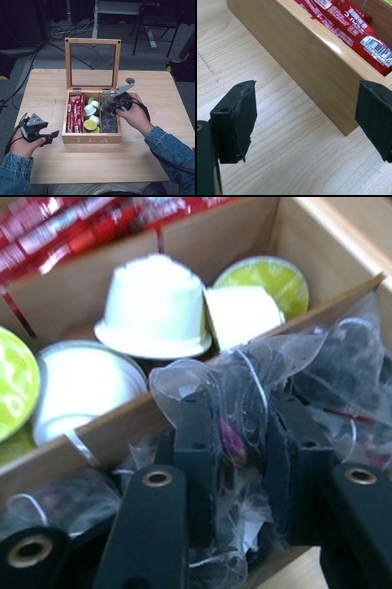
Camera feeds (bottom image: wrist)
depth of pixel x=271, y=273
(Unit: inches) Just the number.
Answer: 6.7
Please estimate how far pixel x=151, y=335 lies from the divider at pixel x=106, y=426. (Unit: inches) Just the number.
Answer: 1.7
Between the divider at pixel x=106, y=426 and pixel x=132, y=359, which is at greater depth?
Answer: pixel x=132, y=359
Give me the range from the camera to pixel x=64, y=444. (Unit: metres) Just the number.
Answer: 0.116
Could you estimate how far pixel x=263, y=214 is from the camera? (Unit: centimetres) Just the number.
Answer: 17.8
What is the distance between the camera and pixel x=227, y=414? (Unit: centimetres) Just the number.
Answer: 10.3
